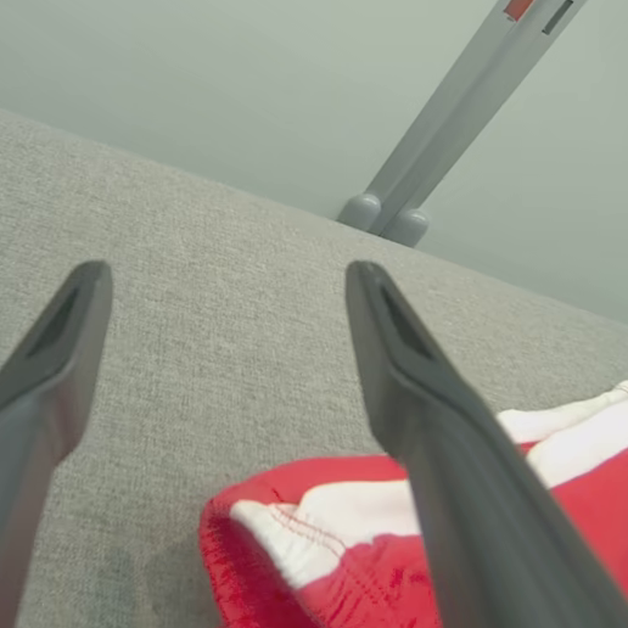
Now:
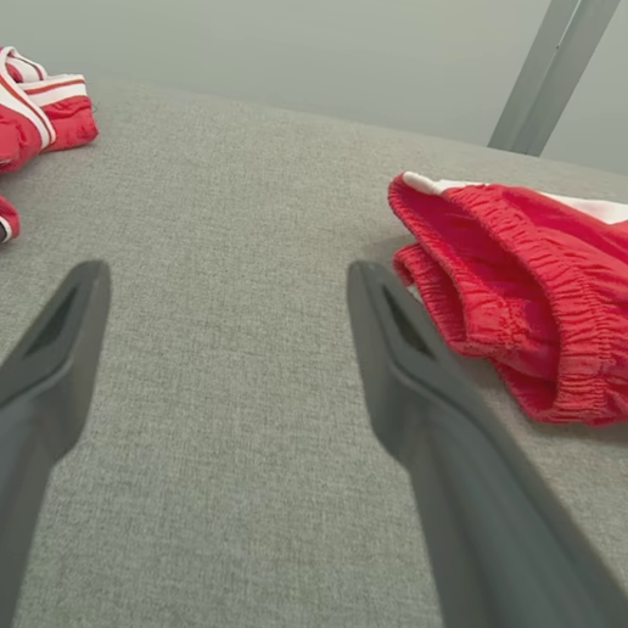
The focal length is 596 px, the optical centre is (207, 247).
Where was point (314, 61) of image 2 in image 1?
[184, 53]
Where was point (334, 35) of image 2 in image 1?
[212, 26]
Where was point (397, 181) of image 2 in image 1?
[217, 520]
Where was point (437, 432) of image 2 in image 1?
on the gripper
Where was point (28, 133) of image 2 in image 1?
out of view
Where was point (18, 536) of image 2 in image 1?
on the gripper
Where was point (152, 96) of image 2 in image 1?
out of view
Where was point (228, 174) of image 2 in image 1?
out of view
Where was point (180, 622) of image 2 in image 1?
out of view
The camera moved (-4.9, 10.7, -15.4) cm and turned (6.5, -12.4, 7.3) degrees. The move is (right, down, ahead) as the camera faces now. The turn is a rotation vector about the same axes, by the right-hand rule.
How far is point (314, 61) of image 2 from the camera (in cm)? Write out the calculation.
Same point in image 1: (184, 53)
Lens distortion: small
Without the rotation = (184, 53) rotated by (-6.5, 12.4, -7.3) degrees = (293, 120)
Shift in y = 120 - 61 = 59 px
Pixels from centre = 120 - 247 = -127 px
Depth = (focal length · move down - pixels from centre · move ahead) / shift = (596 · 10.7 - (-127) · (-15.4)) / 59 = (6377.2 - 1955.8) / 59 = 4421.4 / 59 = 74.9 cm
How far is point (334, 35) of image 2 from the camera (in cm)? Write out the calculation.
Same point in image 1: (212, 26)
Lens distortion: small
Without the rotation = (212, 26) rotated by (-6.5, 12.4, -7.3) degrees = (317, 89)
Shift in y = 89 - 35 = 54 px
Pixels from centre = 89 - 247 = -158 px
Depth = (focal length · move down - pixels from centre · move ahead) / shift = (596 · 10.7 - (-158) · (-15.4)) / 54 = (6377.2 - 2433.2) / 54 = 3944 / 54 = 73.0 cm
